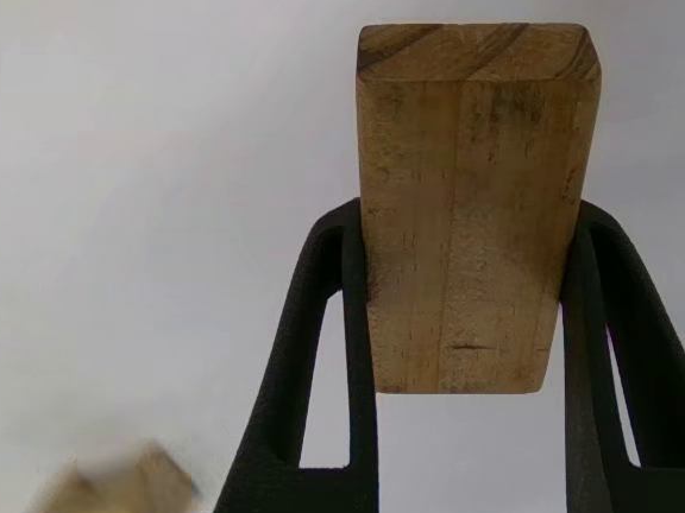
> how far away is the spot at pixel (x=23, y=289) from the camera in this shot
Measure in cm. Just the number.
28.2
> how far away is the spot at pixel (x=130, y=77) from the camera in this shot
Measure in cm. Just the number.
24.0
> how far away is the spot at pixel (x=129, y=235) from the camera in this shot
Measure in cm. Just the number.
26.9
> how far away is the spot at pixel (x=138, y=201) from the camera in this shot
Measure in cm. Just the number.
26.2
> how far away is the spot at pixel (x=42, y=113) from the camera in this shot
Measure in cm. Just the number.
24.7
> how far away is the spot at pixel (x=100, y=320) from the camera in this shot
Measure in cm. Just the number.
28.9
